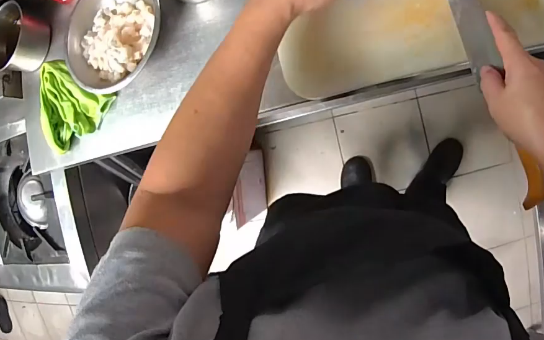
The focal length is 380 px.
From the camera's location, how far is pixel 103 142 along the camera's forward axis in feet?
1.824

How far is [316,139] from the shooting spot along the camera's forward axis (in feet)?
4.334

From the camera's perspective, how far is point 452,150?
1220 millimetres

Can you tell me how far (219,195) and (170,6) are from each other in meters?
0.339

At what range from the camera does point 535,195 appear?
320 millimetres

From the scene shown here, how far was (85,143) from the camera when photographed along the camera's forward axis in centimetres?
56.6

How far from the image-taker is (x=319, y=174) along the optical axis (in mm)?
1324

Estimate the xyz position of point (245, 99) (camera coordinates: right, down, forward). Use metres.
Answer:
(-0.025, -0.063, 0.344)

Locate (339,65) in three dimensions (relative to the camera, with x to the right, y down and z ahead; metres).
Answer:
(0.077, -0.122, 0.429)

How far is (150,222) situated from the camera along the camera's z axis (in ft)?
0.987

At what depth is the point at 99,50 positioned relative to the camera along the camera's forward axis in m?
0.501

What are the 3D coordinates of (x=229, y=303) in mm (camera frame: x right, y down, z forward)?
(-31, 92, 250)

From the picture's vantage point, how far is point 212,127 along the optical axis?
322mm
